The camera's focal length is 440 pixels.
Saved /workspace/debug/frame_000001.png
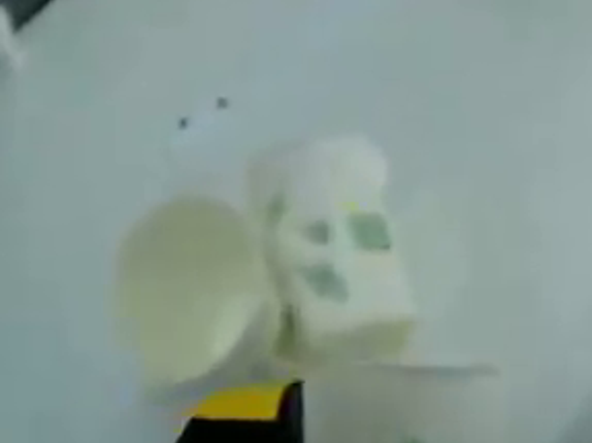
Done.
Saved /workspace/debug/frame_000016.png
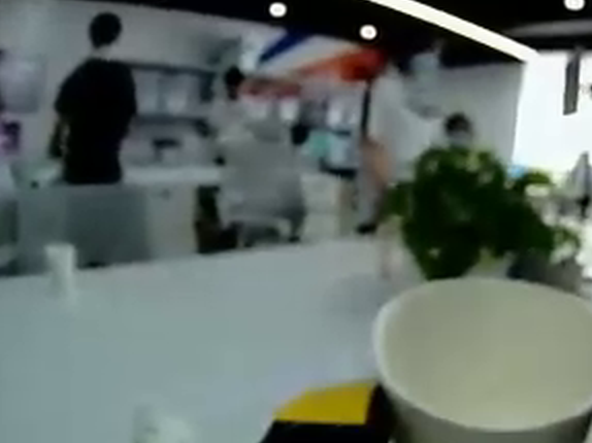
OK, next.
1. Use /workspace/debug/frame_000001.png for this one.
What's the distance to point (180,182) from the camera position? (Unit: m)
0.299
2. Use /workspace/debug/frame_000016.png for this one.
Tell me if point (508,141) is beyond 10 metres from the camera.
nope
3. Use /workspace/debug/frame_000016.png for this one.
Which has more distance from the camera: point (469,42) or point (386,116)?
point (469,42)
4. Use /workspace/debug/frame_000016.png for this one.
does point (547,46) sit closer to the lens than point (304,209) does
nope
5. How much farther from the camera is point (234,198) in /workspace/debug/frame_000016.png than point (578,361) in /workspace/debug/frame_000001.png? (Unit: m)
2.576
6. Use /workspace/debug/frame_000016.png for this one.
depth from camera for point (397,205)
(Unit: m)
0.818
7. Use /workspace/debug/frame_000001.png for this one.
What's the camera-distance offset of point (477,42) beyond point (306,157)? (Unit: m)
0.096
